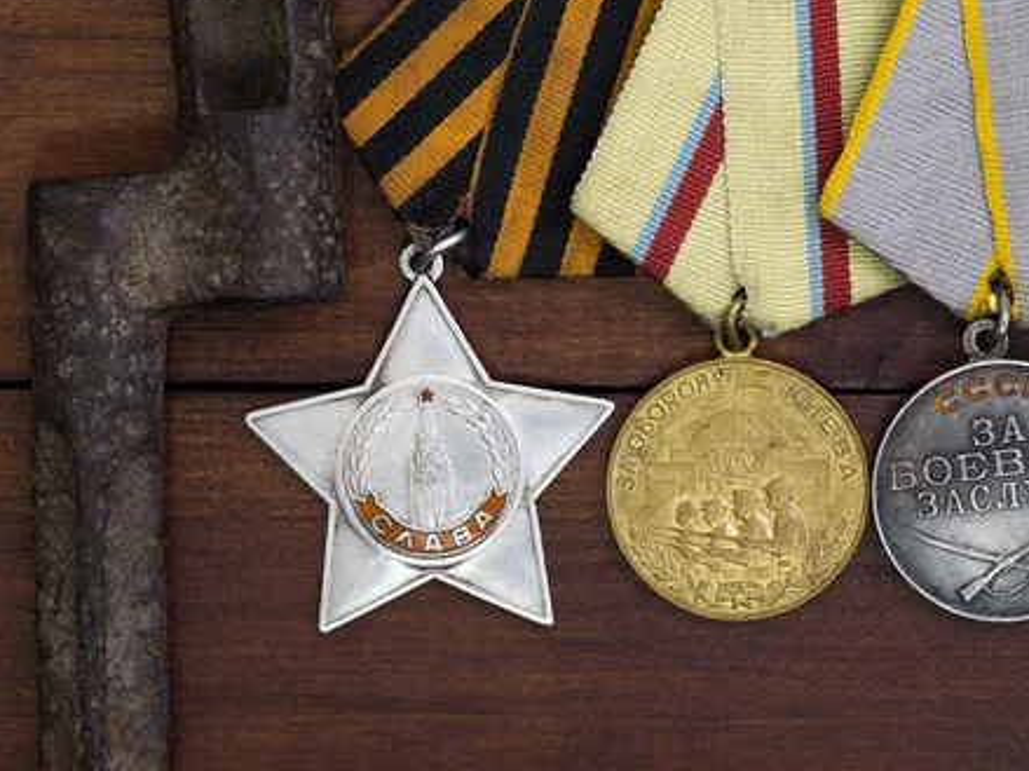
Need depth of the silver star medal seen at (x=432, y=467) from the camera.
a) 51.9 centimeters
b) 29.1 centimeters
b)
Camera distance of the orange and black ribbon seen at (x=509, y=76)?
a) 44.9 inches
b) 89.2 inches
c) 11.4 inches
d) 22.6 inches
c)
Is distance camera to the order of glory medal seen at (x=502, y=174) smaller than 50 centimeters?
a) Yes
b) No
a)
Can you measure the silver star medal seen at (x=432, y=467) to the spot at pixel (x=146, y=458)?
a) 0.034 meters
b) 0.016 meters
a)
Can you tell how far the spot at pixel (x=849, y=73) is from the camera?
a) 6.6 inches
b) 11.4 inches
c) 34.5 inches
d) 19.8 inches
b)
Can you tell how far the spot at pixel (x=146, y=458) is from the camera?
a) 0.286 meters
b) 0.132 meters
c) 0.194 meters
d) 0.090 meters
a)
